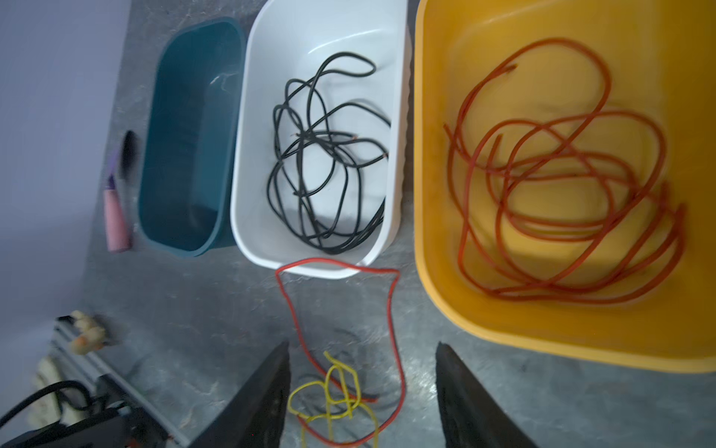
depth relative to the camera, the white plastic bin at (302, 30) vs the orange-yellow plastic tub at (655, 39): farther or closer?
Farther

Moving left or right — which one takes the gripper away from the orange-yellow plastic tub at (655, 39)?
Left

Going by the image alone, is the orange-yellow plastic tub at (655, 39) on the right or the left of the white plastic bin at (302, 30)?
Right

